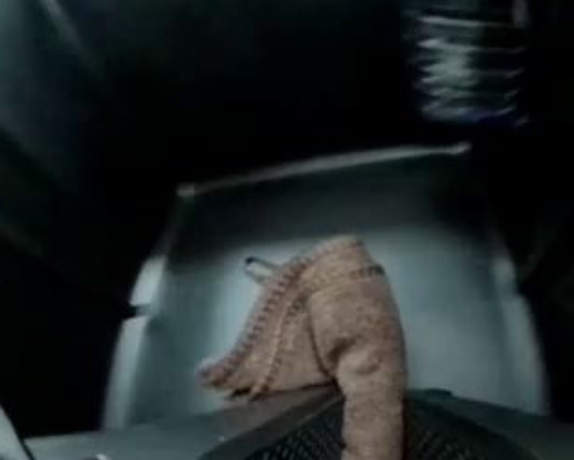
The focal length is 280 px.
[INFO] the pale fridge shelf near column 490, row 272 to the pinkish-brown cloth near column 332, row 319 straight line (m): 0.110
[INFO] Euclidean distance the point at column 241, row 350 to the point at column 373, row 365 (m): 0.056
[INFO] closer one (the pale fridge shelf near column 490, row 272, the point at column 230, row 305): pale fridge shelf near column 490, row 272
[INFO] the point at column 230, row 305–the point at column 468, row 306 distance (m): 0.158
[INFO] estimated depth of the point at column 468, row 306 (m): 0.129
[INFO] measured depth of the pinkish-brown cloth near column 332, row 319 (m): 0.097
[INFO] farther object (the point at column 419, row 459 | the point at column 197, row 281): point at column 197, row 281
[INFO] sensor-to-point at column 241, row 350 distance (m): 0.115
